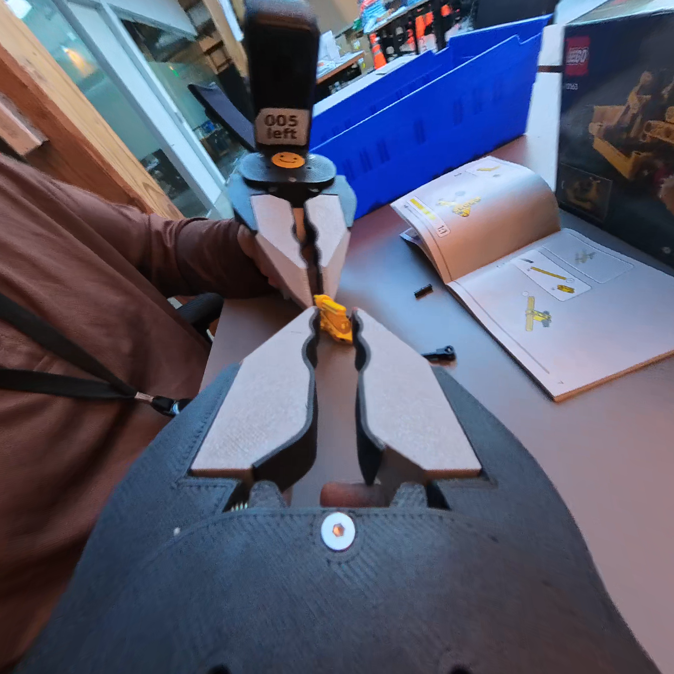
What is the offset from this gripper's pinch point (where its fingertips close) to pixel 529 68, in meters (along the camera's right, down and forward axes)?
(0.209, -0.277, 0.154)

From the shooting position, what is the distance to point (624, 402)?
143mm

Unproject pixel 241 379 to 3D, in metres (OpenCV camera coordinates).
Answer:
(-0.030, 0.013, 0.089)

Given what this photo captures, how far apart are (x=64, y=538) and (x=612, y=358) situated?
1.259 ft

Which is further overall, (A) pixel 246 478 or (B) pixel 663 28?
(B) pixel 663 28

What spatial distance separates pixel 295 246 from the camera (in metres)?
0.174

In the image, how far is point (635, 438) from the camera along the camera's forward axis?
13.3cm

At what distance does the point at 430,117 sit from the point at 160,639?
0.425 m

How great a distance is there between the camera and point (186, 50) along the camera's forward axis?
486.7cm

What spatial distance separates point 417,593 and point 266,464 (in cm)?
3.7

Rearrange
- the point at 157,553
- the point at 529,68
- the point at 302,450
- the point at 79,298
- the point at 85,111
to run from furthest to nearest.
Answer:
1. the point at 85,111
2. the point at 529,68
3. the point at 79,298
4. the point at 302,450
5. the point at 157,553

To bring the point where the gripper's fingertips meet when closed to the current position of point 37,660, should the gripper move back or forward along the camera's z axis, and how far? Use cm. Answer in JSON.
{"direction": "back", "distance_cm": 11.3}

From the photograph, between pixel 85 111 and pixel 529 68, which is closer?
pixel 529 68

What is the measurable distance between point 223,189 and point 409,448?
5.754 metres

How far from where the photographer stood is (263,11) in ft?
0.510

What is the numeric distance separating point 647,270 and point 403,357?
0.197 meters

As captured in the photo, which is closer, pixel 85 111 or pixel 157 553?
pixel 157 553

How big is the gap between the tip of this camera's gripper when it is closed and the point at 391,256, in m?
0.181

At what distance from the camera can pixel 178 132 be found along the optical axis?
4.208 m

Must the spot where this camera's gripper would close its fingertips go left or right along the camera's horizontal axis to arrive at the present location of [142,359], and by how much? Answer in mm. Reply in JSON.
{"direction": "left", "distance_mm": 215}

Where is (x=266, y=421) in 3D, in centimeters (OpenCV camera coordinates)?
(-1.9, 2.2, 7.5)

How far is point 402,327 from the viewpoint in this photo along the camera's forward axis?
0.236 metres

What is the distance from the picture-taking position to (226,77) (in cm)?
458.5

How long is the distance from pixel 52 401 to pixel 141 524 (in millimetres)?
262

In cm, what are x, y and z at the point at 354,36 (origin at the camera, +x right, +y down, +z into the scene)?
(30.0, -509.1, 478.8)

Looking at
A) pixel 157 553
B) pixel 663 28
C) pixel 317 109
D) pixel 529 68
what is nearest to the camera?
pixel 157 553

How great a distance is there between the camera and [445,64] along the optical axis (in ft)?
1.454
